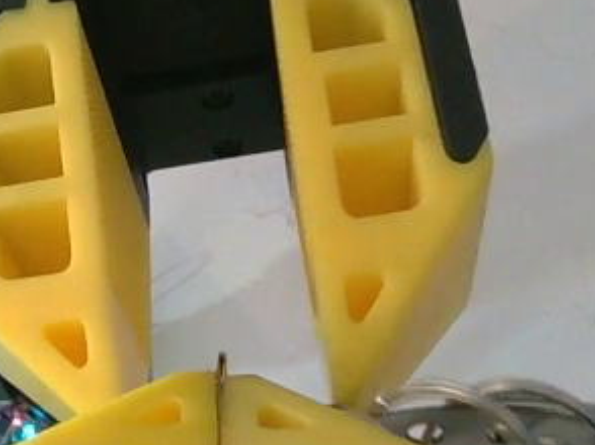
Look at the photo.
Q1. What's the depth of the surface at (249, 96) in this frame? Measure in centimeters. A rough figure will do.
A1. About 16cm from the camera.

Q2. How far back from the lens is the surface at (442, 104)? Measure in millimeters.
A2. It's 109mm away.

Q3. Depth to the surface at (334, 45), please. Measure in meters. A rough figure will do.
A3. It's about 0.12m away.

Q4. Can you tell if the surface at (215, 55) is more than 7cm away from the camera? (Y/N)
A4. Y.

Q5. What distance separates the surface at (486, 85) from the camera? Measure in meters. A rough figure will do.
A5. 0.62m from the camera.

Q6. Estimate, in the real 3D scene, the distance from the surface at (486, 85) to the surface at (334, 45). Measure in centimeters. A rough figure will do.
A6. The distance is about 53cm.

